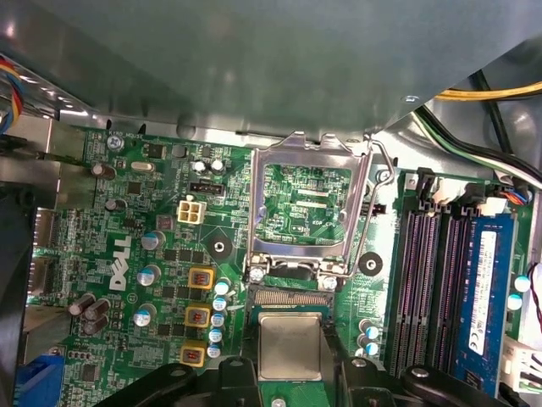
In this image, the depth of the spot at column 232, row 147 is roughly sixteen centimetres.
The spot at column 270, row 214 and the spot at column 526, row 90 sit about twelve centimetres from each other.
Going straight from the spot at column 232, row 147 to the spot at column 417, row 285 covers eleven centimetres.
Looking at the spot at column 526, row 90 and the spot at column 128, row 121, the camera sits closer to the spot at column 526, row 90.
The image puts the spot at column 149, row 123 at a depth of seventeen centimetres.
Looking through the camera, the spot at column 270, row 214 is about sixteen centimetres away.
